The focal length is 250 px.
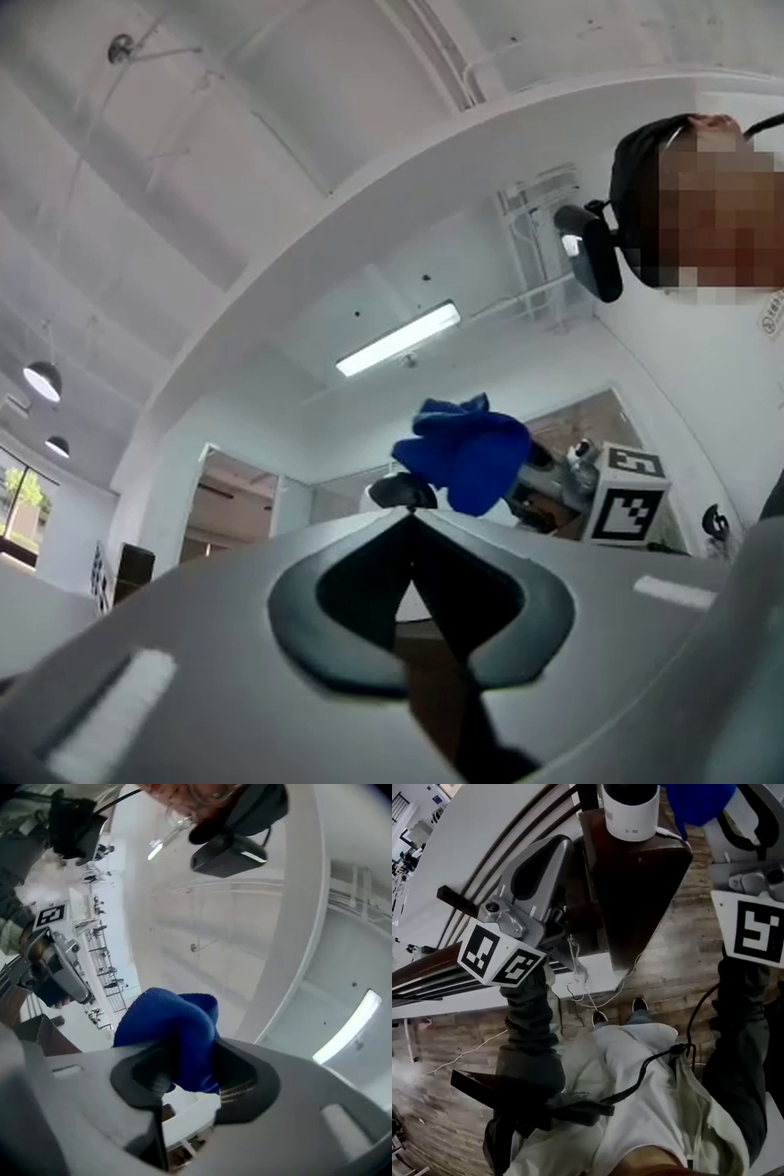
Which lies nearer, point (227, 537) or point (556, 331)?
point (556, 331)

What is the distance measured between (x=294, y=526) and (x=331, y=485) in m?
0.690

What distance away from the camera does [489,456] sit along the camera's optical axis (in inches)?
7.73

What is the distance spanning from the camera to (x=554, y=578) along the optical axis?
5.0 cm

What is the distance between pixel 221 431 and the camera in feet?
8.391

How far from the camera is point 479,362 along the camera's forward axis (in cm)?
289.0

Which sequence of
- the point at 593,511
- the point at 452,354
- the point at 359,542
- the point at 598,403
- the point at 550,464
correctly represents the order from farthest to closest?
the point at 452,354 > the point at 598,403 > the point at 550,464 > the point at 593,511 > the point at 359,542

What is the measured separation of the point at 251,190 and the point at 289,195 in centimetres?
29.7

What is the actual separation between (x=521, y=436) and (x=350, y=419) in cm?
338.2

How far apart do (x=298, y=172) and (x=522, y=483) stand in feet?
7.058

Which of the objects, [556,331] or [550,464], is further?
[556,331]

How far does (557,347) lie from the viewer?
7.960 feet

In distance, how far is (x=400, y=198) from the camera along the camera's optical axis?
0.661 m

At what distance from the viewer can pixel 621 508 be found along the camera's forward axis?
0.472 ft

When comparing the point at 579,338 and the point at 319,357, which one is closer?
the point at 579,338

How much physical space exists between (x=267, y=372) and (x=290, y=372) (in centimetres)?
33.9

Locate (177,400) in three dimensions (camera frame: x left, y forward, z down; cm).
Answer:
(145.8, 145.1, 6.4)

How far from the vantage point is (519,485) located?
0.203m

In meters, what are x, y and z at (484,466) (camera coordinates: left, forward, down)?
(-0.076, 0.196, 0.062)

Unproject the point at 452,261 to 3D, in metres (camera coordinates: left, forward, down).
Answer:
(-0.609, 2.358, -1.350)

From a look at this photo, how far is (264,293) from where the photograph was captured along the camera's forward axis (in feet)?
3.002

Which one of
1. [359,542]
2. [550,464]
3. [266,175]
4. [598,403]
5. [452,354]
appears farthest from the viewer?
[452,354]

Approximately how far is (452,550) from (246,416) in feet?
10.894
